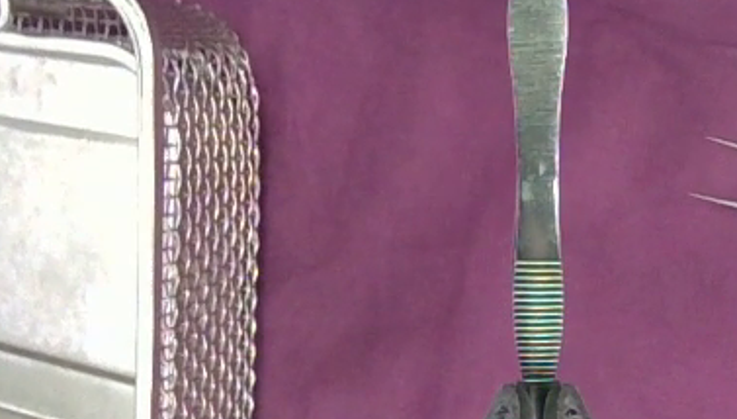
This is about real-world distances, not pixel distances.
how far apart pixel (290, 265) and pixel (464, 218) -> 70 millimetres
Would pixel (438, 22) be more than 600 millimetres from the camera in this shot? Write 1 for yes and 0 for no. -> 0
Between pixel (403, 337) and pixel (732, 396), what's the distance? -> 112 millimetres
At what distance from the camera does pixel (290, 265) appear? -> 314 millimetres
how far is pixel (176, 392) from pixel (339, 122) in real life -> 102 millimetres
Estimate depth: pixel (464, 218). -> 279 millimetres
